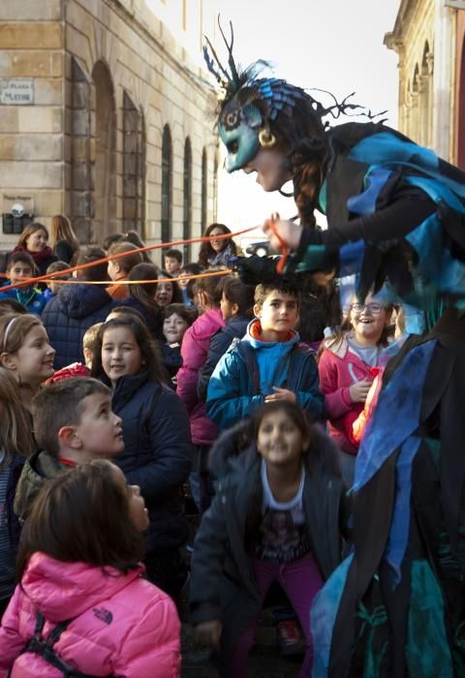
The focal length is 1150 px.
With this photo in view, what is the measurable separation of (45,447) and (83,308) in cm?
263

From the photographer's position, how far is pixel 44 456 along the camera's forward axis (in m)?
4.03

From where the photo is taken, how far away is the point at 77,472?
3354 mm

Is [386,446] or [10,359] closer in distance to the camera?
[386,446]

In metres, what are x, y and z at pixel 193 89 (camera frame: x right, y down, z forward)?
(-1.09, -6.90, 31.80)

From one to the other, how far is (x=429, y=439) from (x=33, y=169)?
45.6ft

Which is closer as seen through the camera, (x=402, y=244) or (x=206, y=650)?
(x=402, y=244)

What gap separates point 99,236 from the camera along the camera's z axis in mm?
20766

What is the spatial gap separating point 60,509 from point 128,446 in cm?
159

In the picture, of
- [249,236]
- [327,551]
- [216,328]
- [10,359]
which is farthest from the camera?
[249,236]

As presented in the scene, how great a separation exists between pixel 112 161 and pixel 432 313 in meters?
18.8

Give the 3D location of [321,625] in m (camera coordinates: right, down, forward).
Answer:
(0.27, 0.88, 3.52)

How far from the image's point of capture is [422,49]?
27.5 m

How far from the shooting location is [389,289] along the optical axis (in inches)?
132

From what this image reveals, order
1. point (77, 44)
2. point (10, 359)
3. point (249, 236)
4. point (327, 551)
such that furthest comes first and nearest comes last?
point (249, 236), point (77, 44), point (10, 359), point (327, 551)

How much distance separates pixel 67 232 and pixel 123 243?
3031 mm

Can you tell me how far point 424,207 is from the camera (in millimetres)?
3186

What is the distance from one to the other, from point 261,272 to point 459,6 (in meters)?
10.9

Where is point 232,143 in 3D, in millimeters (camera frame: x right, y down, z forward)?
(-2, -611, 3598)

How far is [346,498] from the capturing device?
4070mm

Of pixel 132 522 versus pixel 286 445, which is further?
pixel 286 445

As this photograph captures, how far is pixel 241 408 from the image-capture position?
5379 millimetres

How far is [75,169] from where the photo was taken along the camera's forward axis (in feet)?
56.2
